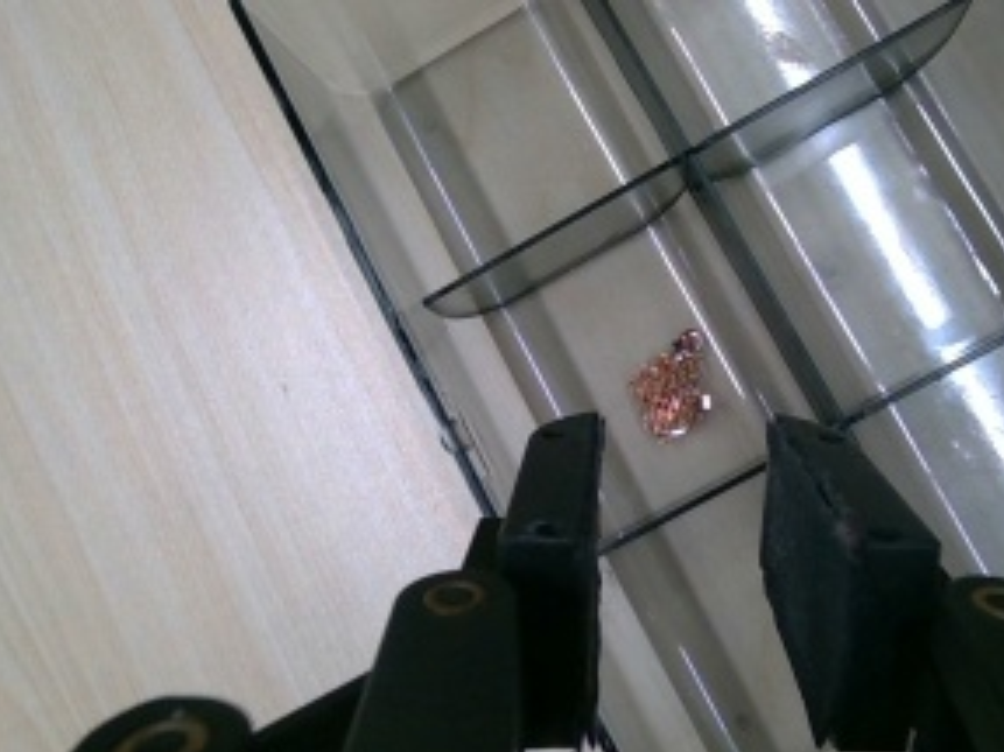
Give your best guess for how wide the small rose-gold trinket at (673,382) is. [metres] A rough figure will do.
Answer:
0.02 metres
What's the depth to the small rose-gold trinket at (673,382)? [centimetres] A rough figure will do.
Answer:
17 centimetres
